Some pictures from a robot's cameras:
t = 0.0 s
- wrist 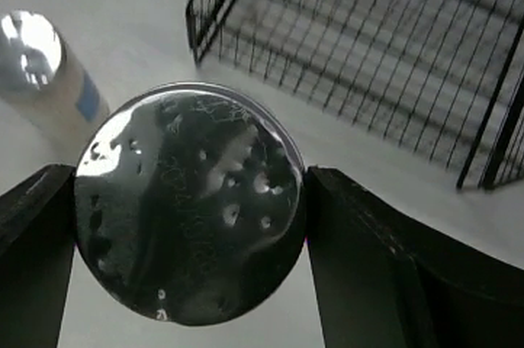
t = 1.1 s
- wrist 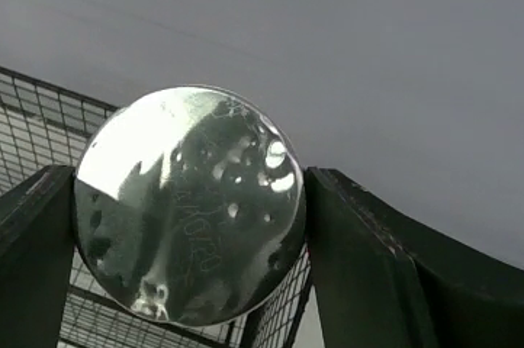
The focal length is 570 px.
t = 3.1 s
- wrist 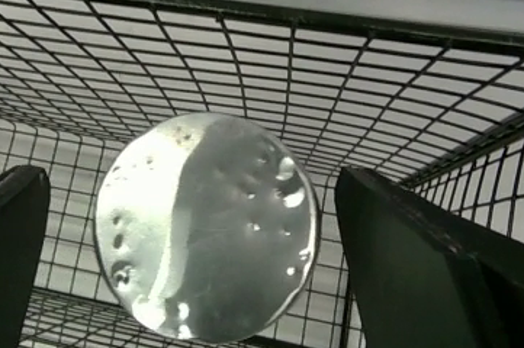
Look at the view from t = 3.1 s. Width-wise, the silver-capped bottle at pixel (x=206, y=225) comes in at 55 millimeters.
